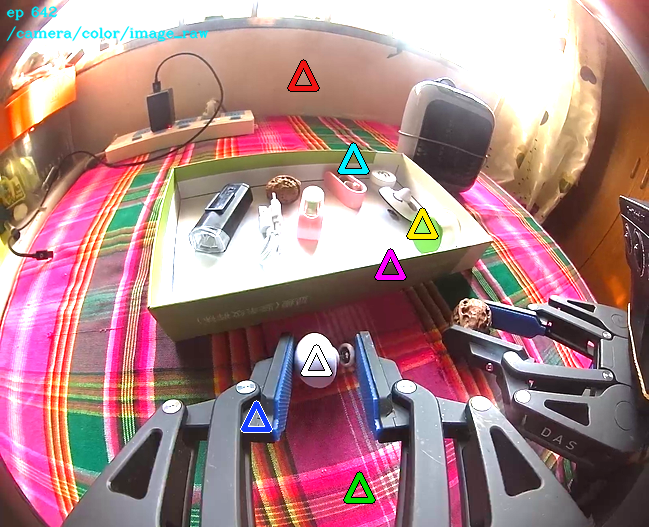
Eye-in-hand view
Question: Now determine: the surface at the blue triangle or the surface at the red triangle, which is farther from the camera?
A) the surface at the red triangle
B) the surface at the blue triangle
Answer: A

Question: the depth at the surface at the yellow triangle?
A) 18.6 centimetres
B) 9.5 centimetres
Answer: A

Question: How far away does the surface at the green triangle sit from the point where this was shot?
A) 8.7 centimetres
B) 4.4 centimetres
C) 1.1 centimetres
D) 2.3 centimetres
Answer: A

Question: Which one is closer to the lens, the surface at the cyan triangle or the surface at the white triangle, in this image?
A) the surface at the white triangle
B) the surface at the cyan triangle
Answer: A

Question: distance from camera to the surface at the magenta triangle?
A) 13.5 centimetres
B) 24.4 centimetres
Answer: A

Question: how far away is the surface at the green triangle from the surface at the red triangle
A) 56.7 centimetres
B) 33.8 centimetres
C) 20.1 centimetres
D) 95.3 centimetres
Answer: A

